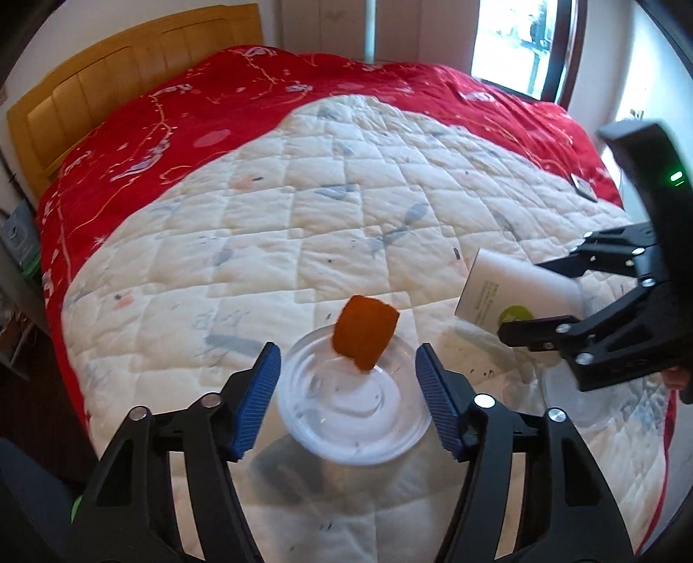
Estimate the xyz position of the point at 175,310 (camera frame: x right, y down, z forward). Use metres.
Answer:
(-0.145, 0.026, 0.188)

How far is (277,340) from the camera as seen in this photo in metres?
0.179

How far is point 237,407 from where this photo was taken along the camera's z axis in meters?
0.072

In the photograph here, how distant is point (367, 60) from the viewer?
1422mm

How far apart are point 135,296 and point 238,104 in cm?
78.2

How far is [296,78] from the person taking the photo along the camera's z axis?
0.913 meters

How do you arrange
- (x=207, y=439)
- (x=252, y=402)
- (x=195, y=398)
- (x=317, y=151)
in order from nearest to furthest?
(x=207, y=439) → (x=252, y=402) → (x=195, y=398) → (x=317, y=151)

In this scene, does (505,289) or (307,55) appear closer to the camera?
(505,289)

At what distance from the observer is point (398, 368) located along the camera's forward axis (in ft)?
0.565

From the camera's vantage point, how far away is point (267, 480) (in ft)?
0.376

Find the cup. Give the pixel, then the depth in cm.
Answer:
(516, 295), 14.0 cm

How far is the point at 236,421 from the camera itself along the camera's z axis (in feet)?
0.223

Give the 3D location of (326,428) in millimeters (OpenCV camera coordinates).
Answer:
(-13, 88, 141)

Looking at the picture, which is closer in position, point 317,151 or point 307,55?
point 317,151

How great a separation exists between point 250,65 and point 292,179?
1.293 meters

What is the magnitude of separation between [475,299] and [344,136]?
36.9cm

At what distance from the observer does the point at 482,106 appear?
671 millimetres

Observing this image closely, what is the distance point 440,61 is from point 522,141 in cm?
124.8

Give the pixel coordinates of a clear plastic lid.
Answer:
(353, 407)
